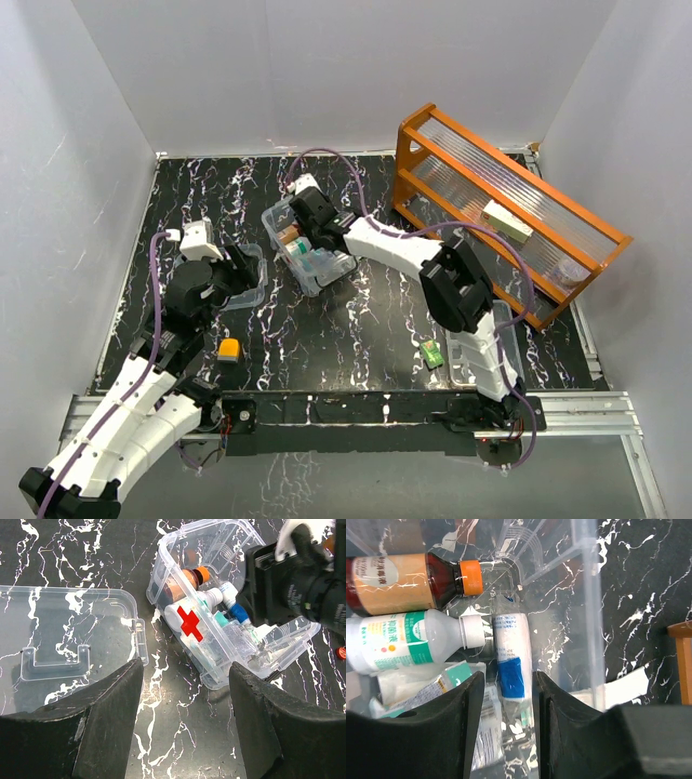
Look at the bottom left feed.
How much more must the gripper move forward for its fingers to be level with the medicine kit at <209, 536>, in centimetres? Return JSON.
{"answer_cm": 26.4}
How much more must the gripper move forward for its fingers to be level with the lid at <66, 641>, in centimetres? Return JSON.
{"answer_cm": 12.3}
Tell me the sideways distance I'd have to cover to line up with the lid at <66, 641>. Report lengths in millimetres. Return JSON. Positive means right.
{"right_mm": -169}
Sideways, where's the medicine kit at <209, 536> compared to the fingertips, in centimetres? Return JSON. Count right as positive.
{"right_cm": 3.4}
